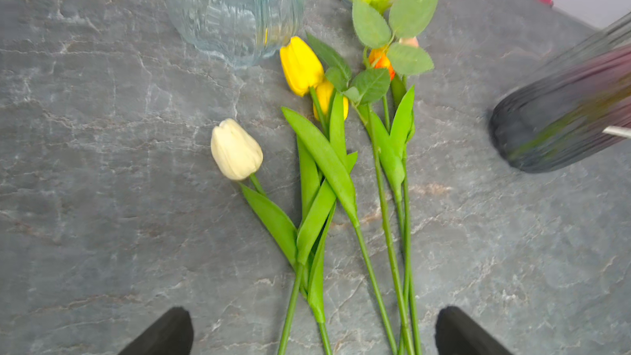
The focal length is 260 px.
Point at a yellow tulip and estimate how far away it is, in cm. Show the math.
Position in the image: (302, 67)
Endpoints: (285, 76), (315, 54)
Size in pixels = sqrt((315 - 285)^2 + (76 - 54)^2) = 37 px
Physical size: about 3.2 cm
Distance from the camera = focal length * physical size / size in pixels = 260 * 3.2 / 37 = 22.5 cm
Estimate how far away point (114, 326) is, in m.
0.17
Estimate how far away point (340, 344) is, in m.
0.21
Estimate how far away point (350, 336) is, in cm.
21.7
